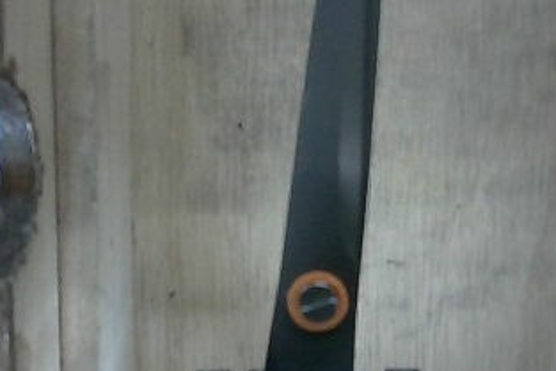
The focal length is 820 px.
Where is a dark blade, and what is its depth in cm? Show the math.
Position in the image: (311, 361)
Edges: (302, 111), (369, 117)
Apparent span = sqrt((369 - 302)^2 + (117 - 111)^2) = 67 px
Real span: about 1.1 cm
Depth = focal length * real span / apparent span = 820 * 1.1 / 67 = 13.5 cm
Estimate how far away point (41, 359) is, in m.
0.173
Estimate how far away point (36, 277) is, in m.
0.172
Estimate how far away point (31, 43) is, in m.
0.166
